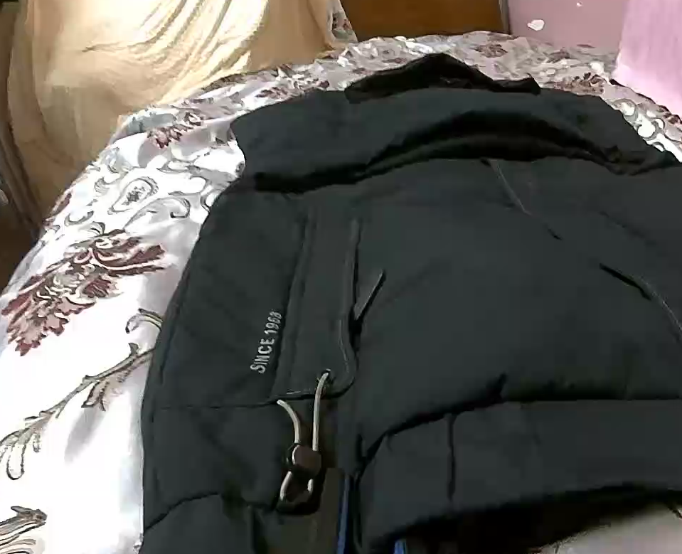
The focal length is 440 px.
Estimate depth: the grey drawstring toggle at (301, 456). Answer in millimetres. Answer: 126 millimeters
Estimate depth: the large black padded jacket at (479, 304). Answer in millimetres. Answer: 160 millimeters
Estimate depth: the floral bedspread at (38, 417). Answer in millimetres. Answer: 182 millimeters
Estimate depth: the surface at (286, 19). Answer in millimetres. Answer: 1384 millimeters
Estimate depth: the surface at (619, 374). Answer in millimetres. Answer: 125 millimeters
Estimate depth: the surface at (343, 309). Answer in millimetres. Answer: 199 millimeters
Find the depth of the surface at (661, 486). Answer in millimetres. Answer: 88 millimeters
